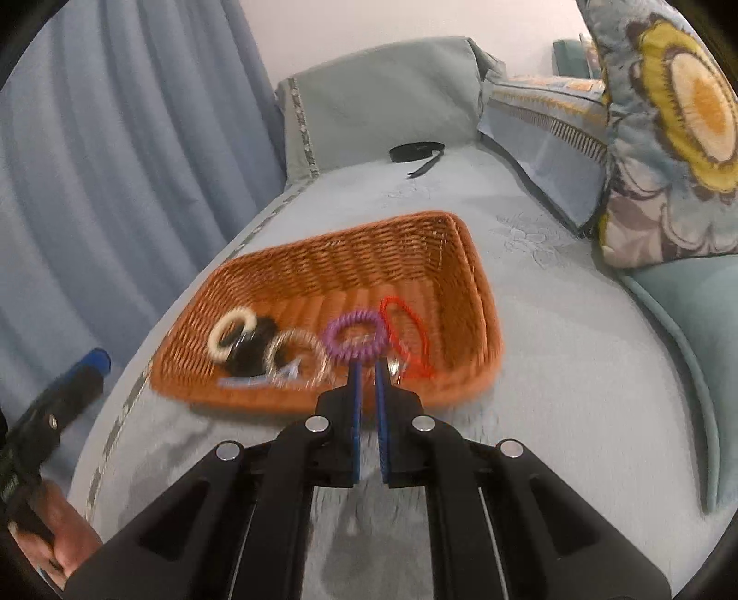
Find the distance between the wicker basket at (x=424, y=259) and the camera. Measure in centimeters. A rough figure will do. 28 centimeters
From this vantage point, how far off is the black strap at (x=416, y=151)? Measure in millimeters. 811 millimeters
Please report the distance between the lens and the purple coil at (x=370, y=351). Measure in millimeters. 206 millimeters
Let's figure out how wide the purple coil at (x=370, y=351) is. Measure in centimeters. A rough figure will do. 5 centimeters
